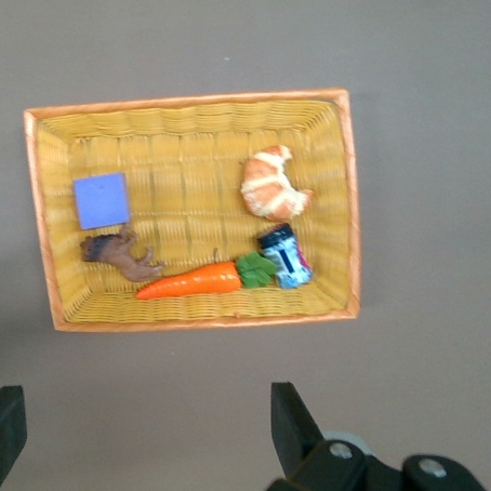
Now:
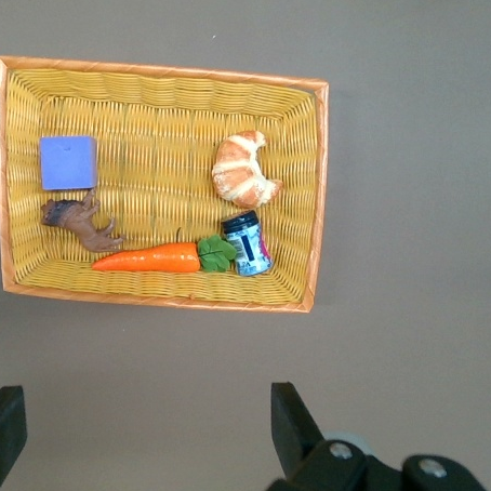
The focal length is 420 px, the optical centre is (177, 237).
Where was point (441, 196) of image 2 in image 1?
[477, 184]
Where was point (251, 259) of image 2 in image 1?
[291, 271]
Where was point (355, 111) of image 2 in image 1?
[377, 112]
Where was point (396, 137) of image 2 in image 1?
[422, 132]
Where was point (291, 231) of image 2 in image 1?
[328, 239]
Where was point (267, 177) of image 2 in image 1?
[297, 189]
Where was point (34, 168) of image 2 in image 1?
[70, 208]
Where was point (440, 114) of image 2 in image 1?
[465, 102]
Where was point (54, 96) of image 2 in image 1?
[81, 138]
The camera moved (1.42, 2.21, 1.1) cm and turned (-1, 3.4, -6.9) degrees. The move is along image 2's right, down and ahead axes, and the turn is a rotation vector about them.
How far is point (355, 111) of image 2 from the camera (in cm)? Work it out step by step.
Same point in image 1: (377, 112)
Lens distortion: small
Corrected for the turn = (377, 112) rotated by (1, -3.4, 6.9) degrees = (362, 130)
Parallax in y = 130 - 111 = 19 px
Pixels from centre = 130 - 237 = -107 px
Depth = (focal length × move down - pixels from centre × move ahead) / parallax = (420 × 2.21 - (-107) × 1.1) / 19 = (928.2 - (-117.7)) / 19 = 1045.9 / 19 = 55.0 cm
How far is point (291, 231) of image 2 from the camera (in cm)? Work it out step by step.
Same point in image 1: (328, 239)
Lens distortion: small
Corrected for the turn = (328, 239) rotated by (1, -3.4, 6.9) degrees = (300, 248)
Parallax in y = 248 - 231 = 17 px
Pixels from centre = 248 - 237 = 11 px
Depth = (focal length × move down - pixels from centre × move ahead) / parallax = (420 × 2.21 - 11 × 1.1) / 17 = (928.2 - 12.1) / 17 = 916.1 / 17 = 53.9 cm
